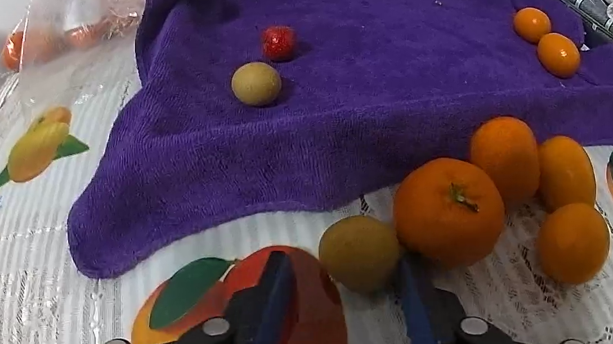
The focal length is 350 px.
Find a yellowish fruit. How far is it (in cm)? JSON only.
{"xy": [360, 248], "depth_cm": 10.7}
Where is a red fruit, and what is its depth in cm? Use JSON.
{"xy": [279, 40], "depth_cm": 19.1}
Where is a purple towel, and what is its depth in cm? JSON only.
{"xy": [410, 50], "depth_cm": 21.9}
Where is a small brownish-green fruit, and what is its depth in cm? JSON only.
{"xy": [254, 83], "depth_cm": 16.2}
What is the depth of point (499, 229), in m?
0.11
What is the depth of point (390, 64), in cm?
20.7
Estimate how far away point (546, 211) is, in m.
0.15
